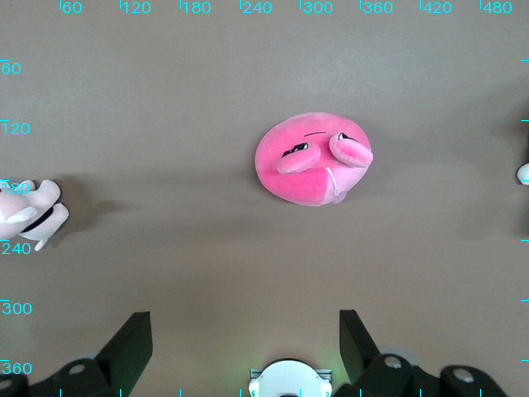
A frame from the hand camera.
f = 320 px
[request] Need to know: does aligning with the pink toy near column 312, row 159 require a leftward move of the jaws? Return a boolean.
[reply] false
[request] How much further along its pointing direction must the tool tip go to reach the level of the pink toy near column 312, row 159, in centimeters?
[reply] I'd say 26.1 cm.
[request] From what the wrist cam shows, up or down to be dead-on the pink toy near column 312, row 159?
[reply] The answer is up.
